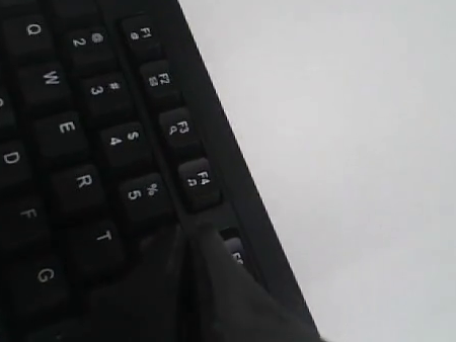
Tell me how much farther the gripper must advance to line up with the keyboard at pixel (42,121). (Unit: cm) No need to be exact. ~5 centimetres.
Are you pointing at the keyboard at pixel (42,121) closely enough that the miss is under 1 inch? Nope.
